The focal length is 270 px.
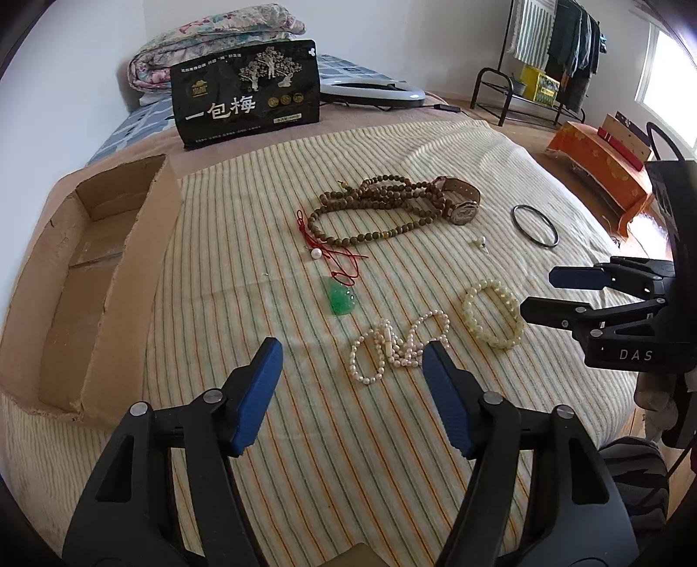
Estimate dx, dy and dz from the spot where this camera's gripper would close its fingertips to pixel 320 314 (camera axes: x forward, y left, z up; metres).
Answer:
(0.055, 0.020, 0.008)

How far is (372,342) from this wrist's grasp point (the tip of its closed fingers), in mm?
48

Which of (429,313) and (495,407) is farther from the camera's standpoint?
(429,313)

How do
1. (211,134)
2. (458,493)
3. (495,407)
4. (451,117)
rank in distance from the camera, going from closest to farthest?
(495,407), (458,493), (211,134), (451,117)

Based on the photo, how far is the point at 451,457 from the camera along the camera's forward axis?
0.423 ft

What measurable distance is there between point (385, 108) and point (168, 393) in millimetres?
557

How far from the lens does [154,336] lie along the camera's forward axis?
0.162m

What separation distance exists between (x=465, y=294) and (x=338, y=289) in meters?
0.102

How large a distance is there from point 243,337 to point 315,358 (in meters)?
0.052

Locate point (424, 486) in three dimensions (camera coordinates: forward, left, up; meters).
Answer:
(0.118, -0.044, -0.125)

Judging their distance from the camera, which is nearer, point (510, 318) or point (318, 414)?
point (318, 414)

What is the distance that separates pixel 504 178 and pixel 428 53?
180.0 centimetres

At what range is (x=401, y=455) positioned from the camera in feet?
0.430

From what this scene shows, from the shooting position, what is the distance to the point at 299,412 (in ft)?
0.477

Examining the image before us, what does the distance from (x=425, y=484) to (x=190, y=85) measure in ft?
1.723

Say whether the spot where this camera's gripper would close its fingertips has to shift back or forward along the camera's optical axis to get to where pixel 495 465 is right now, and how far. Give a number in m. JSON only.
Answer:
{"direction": "back", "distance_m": 0.084}

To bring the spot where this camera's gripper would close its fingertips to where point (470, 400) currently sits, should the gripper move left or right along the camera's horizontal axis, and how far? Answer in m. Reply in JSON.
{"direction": "right", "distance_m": 0.038}

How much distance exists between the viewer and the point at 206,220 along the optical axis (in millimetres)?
239

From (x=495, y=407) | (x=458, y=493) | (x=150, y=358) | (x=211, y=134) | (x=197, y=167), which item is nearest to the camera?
(x=495, y=407)

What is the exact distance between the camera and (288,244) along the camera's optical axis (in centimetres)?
22.2

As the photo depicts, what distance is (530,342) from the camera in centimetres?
17.6

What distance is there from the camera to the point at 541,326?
18.4 centimetres

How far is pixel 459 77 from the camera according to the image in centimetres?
156.8

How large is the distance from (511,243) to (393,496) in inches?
9.89

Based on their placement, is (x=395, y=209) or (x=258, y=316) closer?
(x=258, y=316)

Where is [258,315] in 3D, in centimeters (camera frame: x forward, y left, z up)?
(18.1, 6.4, -2.9)

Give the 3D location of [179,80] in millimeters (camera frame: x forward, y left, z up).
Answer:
(262, 257, 295)
